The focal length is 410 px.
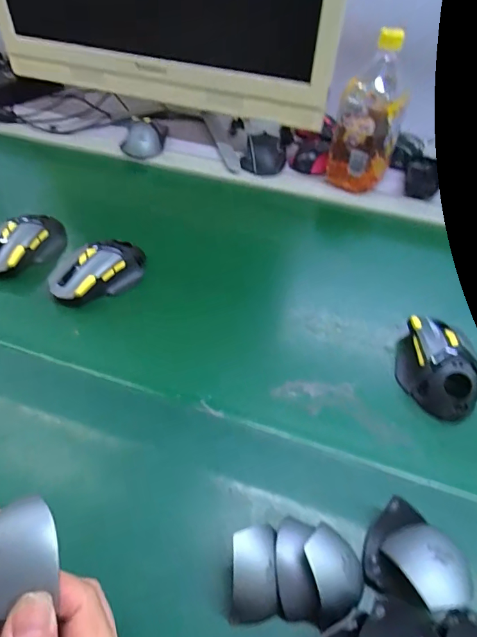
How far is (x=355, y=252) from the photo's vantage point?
676 millimetres

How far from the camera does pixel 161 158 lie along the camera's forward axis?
692 millimetres

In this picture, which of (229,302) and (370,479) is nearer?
(370,479)

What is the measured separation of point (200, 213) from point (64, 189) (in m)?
0.234

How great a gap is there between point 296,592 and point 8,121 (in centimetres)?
86.6

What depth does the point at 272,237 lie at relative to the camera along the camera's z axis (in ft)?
2.302

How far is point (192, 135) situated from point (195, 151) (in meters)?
0.124

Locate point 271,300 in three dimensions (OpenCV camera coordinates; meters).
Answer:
(0.061, -0.033, 0.764)

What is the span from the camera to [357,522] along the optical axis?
1.059 ft

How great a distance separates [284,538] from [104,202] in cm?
59.2

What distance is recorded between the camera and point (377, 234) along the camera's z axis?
648mm

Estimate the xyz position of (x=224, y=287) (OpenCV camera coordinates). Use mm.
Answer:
(-27, -57, 766)

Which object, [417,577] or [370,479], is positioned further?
[370,479]

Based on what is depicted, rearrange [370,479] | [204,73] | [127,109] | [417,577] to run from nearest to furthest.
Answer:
[417,577]
[370,479]
[204,73]
[127,109]

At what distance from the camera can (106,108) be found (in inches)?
32.24

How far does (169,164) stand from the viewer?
27.20 inches

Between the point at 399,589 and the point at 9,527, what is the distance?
0.250 metres

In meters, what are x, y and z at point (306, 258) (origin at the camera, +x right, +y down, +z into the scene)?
(0.116, -0.103, 0.708)

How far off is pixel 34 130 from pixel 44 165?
0.099m

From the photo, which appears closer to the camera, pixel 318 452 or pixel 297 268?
pixel 318 452

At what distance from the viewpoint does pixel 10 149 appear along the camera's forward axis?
713 millimetres

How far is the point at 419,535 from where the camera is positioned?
29.5 centimetres

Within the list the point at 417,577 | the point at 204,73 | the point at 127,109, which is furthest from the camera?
the point at 127,109
